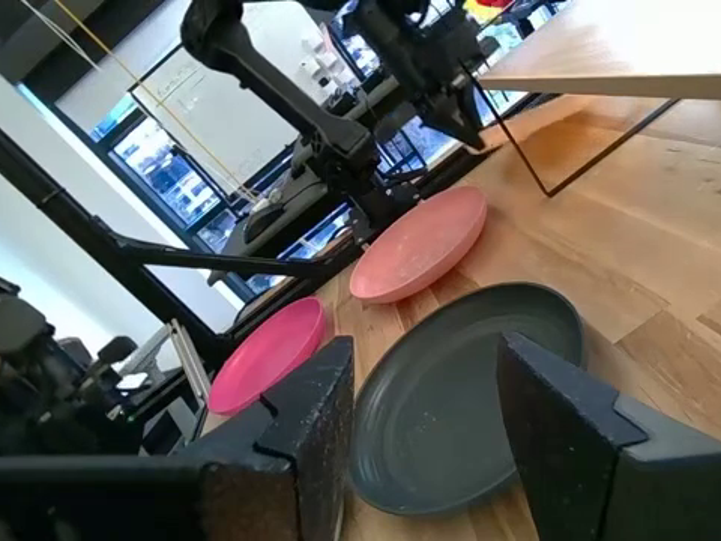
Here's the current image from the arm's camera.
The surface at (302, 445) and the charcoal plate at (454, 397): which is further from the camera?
The charcoal plate at (454, 397)

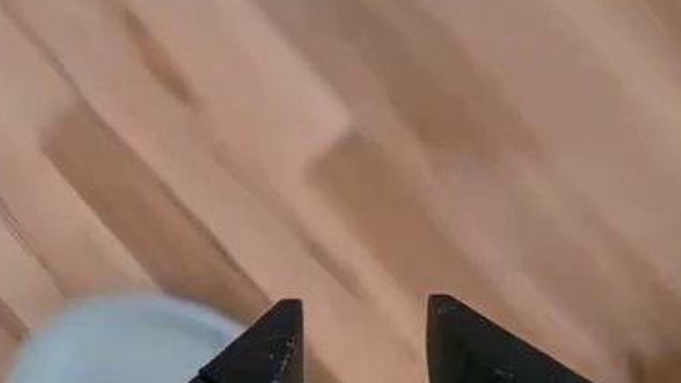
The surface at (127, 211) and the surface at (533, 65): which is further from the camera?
The surface at (127, 211)

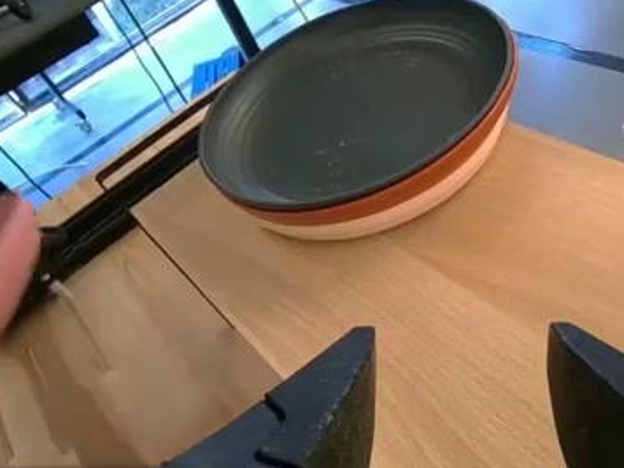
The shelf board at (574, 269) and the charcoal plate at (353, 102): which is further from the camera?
The charcoal plate

